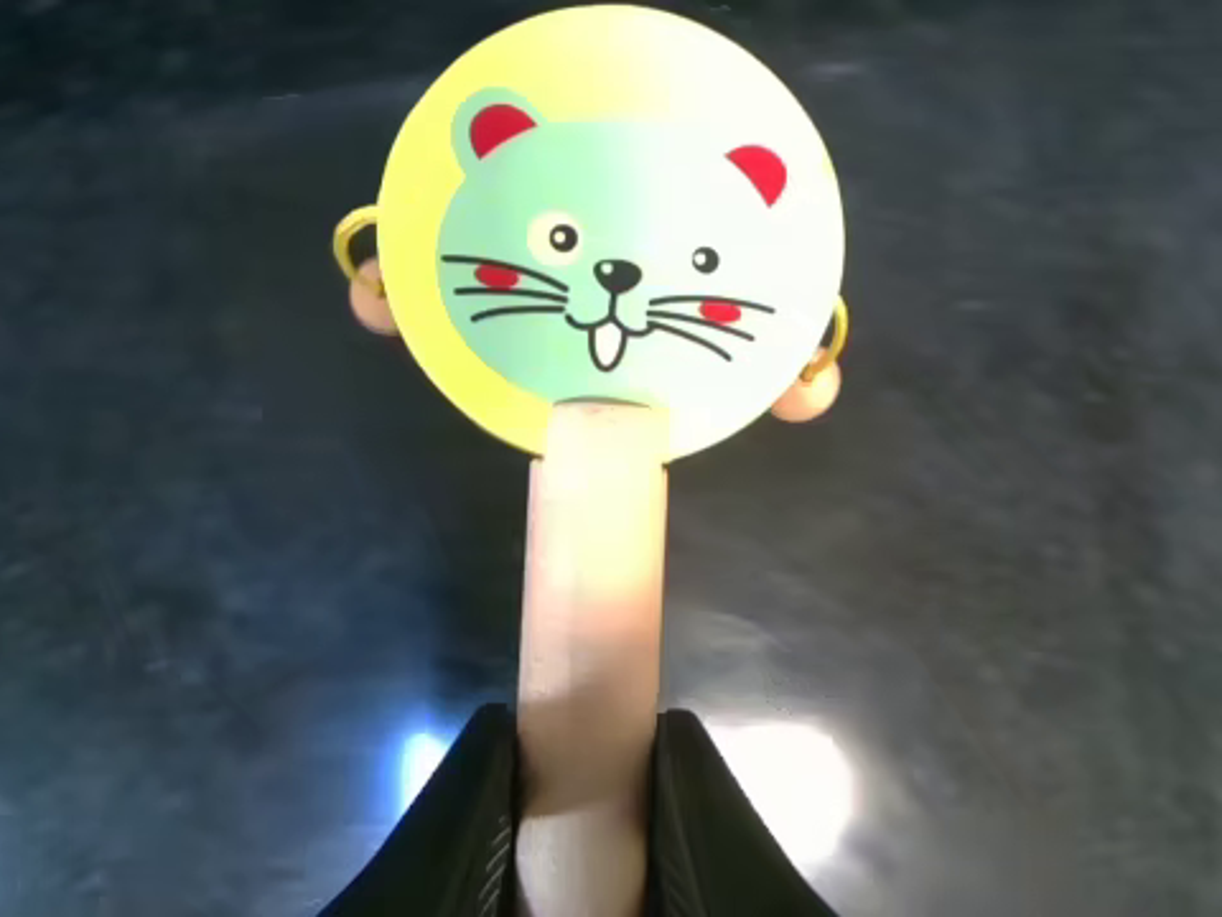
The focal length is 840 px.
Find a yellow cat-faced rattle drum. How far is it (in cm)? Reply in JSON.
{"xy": [607, 215], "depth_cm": 9.1}
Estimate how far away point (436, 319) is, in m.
0.09
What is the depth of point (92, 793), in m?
0.20
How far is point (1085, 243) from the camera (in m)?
0.23
